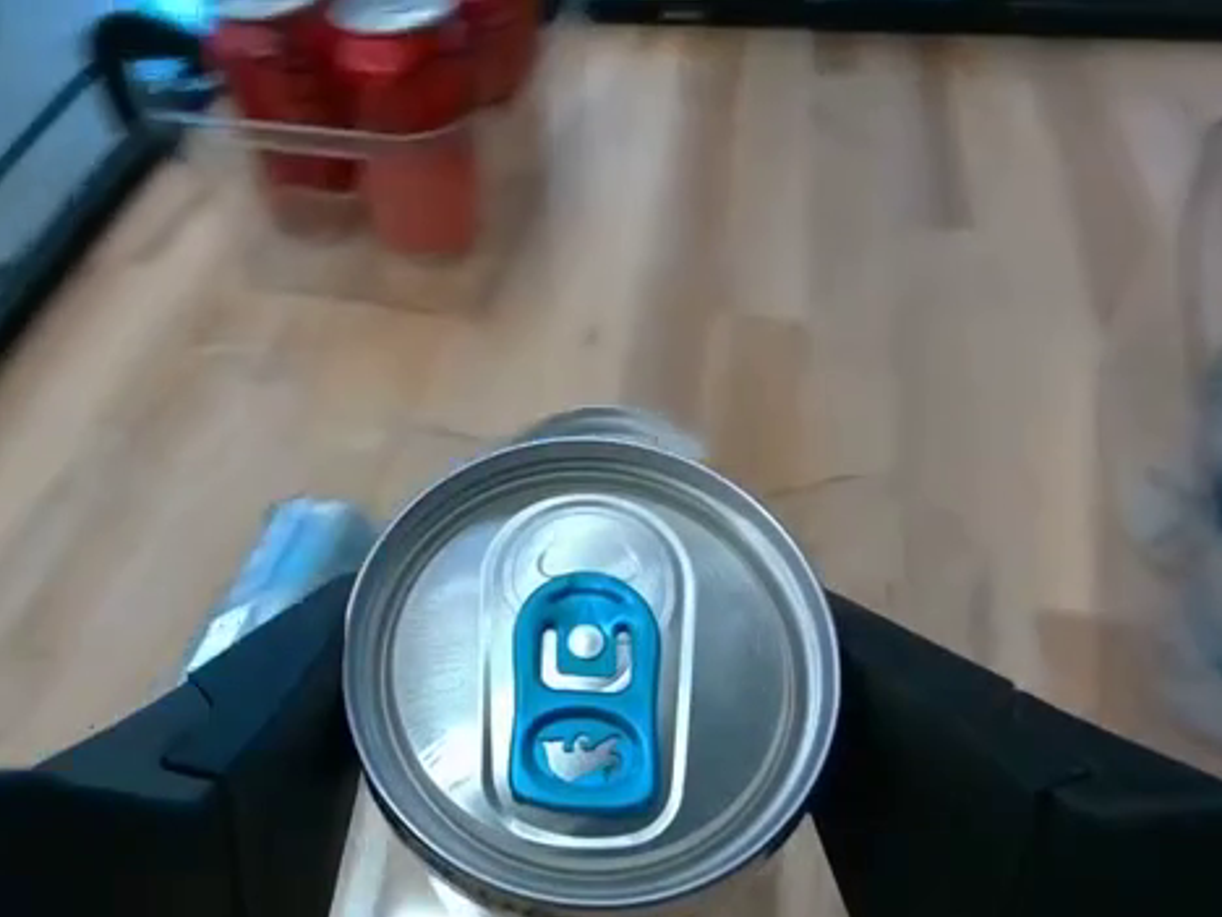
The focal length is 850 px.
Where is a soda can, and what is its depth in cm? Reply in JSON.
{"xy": [314, 544], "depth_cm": 29.2}
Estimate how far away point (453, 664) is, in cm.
8.9
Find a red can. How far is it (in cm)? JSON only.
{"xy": [400, 48], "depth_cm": 37.1}
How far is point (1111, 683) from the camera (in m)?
0.298
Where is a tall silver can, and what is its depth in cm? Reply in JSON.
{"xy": [591, 646], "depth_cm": 8.9}
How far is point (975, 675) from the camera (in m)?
0.078
